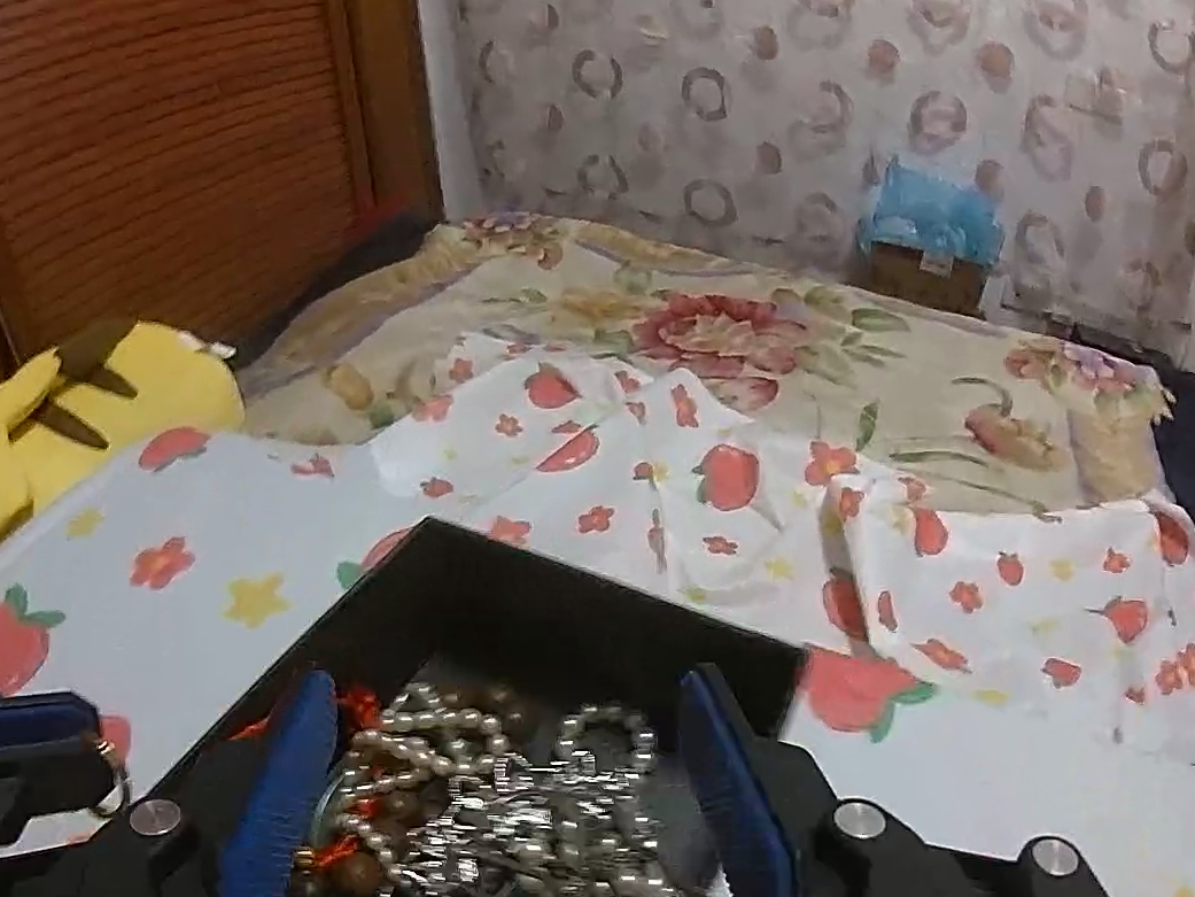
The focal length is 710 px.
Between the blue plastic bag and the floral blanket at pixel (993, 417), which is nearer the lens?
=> Of the floral blanket at pixel (993, 417) and the blue plastic bag, the camera is closer to the floral blanket.
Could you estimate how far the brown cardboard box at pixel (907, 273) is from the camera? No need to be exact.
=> The camera depth at the brown cardboard box at pixel (907, 273) is 1.42 metres.
